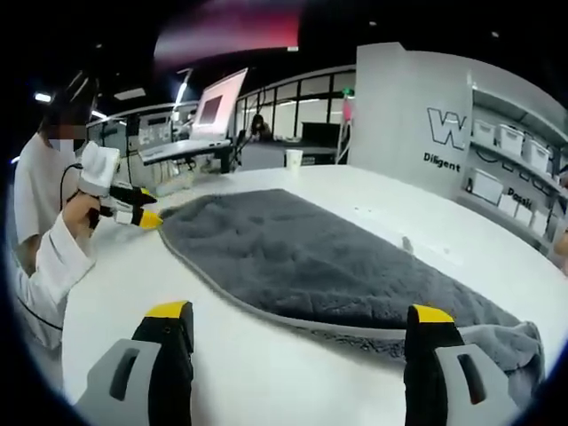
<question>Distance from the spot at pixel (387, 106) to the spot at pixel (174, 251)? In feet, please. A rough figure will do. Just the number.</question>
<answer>9</answer>
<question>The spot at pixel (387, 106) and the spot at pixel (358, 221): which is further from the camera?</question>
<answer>spot at pixel (387, 106)</answer>
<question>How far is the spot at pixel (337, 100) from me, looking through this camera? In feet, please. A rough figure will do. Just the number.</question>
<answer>11</answer>
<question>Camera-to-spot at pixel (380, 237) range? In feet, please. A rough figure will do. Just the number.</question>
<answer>1</answer>
